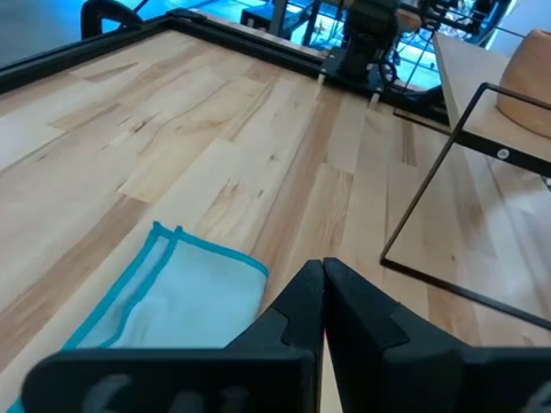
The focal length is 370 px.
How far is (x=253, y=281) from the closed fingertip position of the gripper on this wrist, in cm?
17.5

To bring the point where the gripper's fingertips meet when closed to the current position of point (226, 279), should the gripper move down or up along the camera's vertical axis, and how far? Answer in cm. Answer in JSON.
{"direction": "down", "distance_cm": 3.3}

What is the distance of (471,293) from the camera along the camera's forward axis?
352 mm

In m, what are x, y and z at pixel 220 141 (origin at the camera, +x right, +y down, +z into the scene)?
(-0.066, -0.079, 0.456)

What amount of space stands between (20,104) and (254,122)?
0.271 meters

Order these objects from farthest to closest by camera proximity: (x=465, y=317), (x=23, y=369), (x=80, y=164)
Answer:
(x=80, y=164)
(x=465, y=317)
(x=23, y=369)

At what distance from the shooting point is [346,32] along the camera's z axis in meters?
0.668

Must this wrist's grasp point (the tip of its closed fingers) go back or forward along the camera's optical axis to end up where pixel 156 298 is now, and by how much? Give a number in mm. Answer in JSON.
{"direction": "forward", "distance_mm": 144}

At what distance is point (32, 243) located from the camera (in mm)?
280

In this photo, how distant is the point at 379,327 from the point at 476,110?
30.5 cm

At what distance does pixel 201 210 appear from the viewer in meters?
0.353

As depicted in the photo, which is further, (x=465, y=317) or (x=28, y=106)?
(x=28, y=106)

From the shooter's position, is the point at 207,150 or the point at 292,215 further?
the point at 207,150

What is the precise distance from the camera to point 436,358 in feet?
0.135

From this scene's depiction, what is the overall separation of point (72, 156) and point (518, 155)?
38.8cm

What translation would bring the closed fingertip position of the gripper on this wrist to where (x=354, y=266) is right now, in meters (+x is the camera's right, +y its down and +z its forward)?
(0.060, 0.036, 0.235)

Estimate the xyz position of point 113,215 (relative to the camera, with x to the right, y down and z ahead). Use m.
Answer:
(-0.139, 0.007, 0.321)

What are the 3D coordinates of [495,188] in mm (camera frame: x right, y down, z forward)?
(329, -27, 544)

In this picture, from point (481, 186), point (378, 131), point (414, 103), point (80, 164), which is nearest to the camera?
point (80, 164)

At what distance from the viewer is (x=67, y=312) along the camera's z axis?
24.6 centimetres

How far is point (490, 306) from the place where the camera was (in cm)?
34.7

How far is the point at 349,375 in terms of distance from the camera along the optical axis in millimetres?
77

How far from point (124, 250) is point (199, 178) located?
0.121 metres

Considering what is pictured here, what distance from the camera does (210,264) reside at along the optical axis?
277 millimetres

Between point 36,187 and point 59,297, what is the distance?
122 millimetres

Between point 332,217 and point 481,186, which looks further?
point 481,186

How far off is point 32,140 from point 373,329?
1.347 feet
